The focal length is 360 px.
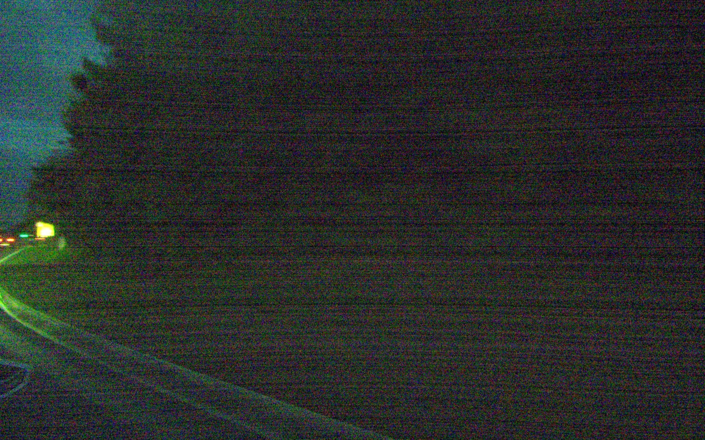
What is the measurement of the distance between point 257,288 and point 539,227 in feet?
20.5

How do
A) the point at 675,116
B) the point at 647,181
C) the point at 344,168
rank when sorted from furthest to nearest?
the point at 344,168, the point at 647,181, the point at 675,116

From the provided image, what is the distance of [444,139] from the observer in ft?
27.4

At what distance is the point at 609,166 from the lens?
6.69m

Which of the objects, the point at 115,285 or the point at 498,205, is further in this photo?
the point at 115,285

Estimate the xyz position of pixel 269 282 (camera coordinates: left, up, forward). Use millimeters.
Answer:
(2036, -1319, 8775)

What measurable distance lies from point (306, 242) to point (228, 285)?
8.14ft

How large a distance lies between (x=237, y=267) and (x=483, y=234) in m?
7.04

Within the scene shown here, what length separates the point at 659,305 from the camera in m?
4.71

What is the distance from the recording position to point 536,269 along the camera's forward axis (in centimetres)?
605

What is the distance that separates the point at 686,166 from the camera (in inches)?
203

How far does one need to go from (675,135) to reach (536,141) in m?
1.88

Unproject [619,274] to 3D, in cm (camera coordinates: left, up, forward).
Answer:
(-406, -70, 549)

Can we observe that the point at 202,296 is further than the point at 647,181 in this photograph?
Yes

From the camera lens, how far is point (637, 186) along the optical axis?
5.56 meters

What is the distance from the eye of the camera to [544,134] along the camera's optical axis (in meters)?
7.48

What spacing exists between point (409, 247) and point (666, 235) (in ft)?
13.7

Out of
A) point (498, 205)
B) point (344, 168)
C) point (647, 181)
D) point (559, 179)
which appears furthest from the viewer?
point (344, 168)

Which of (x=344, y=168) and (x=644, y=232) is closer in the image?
(x=644, y=232)

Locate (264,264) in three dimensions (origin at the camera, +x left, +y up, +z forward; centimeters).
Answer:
(242, -99, 989)

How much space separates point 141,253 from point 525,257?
16.1 meters

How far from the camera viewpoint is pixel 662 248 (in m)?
5.30

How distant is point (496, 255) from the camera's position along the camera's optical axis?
6.72m
